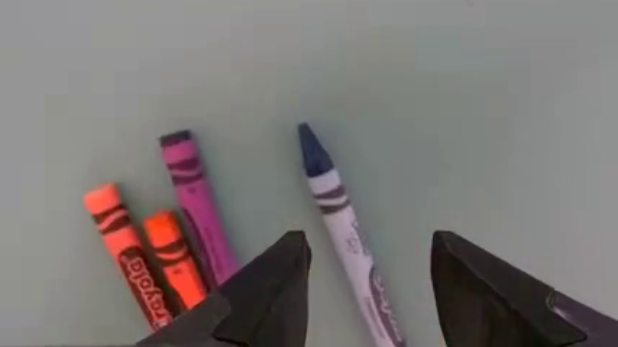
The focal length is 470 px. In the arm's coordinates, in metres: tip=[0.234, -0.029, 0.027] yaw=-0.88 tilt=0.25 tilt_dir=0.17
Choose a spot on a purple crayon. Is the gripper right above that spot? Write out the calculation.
Purple crayon: pixel (196, 203)
Going straight down, the gripper lands at: (357, 237)
Error right in the picture ≈ -0.042 m
Error up in the picture ≈ 0.011 m
Picture right, in the arm's axes = (cos(yaw), sin(yaw)) = (cos(-0.88), sin(-0.88)) = (0.637, -0.771)
Picture up, in the arm's axes = (-sin(yaw), cos(yaw)) = (0.771, 0.637)
Move = error right × picture right + error up × picture up = -0.042 × (0.637, -0.771) + 0.011 × (0.771, 0.637) = (-0.018, 0.039) m
Target = tip + move = (0.234, -0.029) + (-0.018, 0.039) = (0.216, 0.010) m
Distance to move = √((-0.018)² + 0.039²) = 0.043 m
Lined up (within 0.02 m)? 0.043 ≥ 0.02, so no
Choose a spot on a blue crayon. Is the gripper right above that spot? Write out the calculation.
Blue crayon: pixel (353, 263)
Going straight down, the gripper lands at: (357, 237)
Error right in the picture ≈ -0.001 m
Error up in the picture ≈ -0.007 m
Picture right, in the arm's axes = (cos(yaw), sin(yaw)) = (cos(-0.88), sin(-0.88)) = (0.637, -0.771)
Picture up, in the arm's axes = (-sin(yaw), cos(yaw)) = (0.771, 0.637)
Move = error right × picture right + error up × picture up = -0.001 × (0.637, -0.771) + (-0.007) × (0.771, 0.637) = (-0.006, -0.004) m
Target = tip + move = (0.234, -0.029) + (-0.006, -0.004) = (0.228, -0.033) m
Distance to move = √((-0.006)² + (-0.004)²) = 0.007 m
Lined up (within 0.02 m)? 0.007 < 0.02, so yes
